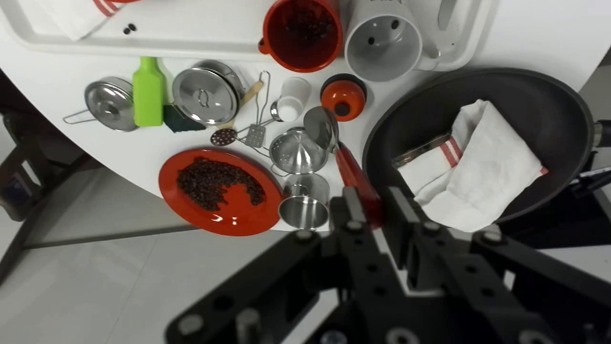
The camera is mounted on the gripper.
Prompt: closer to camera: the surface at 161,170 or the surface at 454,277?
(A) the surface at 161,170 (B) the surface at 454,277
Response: (B)

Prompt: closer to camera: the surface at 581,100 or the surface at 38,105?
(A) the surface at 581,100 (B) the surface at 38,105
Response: (A)

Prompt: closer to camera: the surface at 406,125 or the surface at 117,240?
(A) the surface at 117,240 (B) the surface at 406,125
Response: (B)

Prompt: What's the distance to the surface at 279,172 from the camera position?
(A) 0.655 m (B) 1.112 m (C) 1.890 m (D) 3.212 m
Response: (A)

